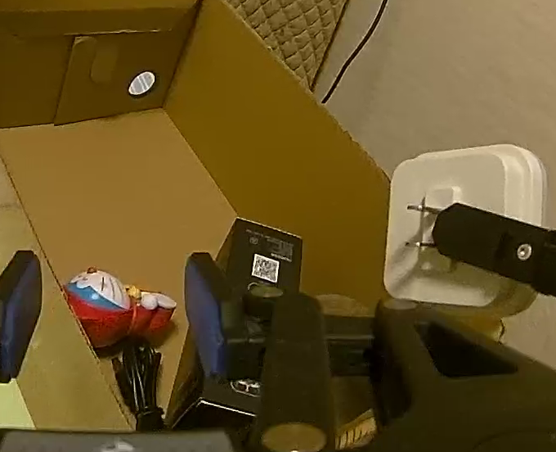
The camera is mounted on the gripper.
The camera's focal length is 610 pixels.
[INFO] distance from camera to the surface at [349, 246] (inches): 15.9
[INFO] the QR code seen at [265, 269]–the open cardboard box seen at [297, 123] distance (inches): 4.6
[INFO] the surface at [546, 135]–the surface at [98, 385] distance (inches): 29.0
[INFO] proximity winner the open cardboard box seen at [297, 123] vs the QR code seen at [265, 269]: QR code
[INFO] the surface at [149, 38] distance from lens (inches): 17.9
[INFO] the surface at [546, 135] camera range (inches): 30.7
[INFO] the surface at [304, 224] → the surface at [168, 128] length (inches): 6.6
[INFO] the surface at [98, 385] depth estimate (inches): 8.4
